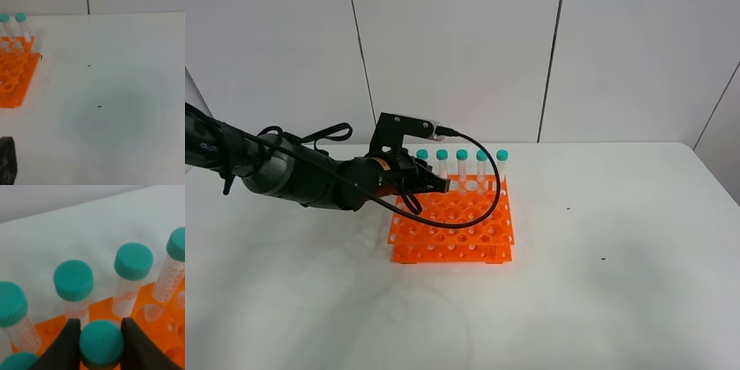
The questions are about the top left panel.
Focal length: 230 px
1. If you measured from the camera, would the spot at pixel column 55, row 147 or the spot at pixel column 35, row 102 be closer? Tell me briefly.
Closer: the spot at pixel column 55, row 147
2. How far from the camera would you say the spot at pixel column 58, row 73 is (inches)? Tell me briefly.
21.4 in or so.
3. Are the camera and the spot at pixel column 182, row 164 separated by more than 11 in? (yes/no)
Yes.
4. Estimate the camera's range to the spot at pixel column 158, row 82. Report lengths in inches. Answer in a sentence.
I'd say 20.0 in.
5. Estimate the camera's range to the spot at pixel column 94, row 6. Report lengths in inches. Answer in a sentence.
Its depth is about 27.3 in.
6. How much distance separates the camera from the spot at pixel column 161, row 82 (inches)? Tell me briefly.
Roughly 20.0 in from the viewpoint.
